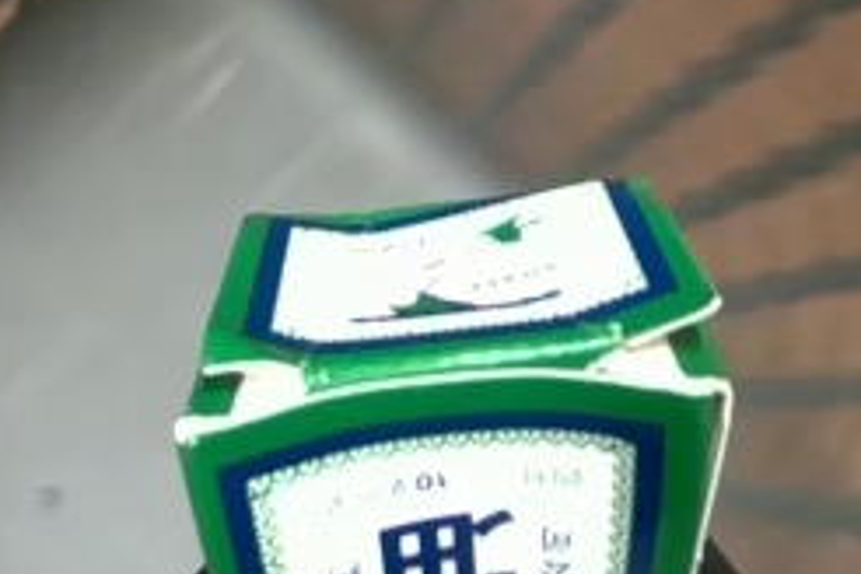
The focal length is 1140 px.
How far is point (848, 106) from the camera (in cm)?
27.6
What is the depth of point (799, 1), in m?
0.273
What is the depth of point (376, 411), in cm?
6.5
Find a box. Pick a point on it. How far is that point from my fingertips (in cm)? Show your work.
Where the fingertips would meet: pixel (462, 563), depth ≈ 9.5 cm
Box: pixel (453, 432), depth ≈ 6.6 cm
Ahead = object depth - fingertip depth = 6.6 - 9.5 = -2.9 cm
Right of the fingertips ≈ 0.0 cm
Down from the fingertips ≈ -1.8 cm
Straight-line distance = sqrt(ahead^2 + right^2 + down^2) = sqrt((-2.9)^2 + 0.0^2 + (-1.8)^2) = 3.4 cm
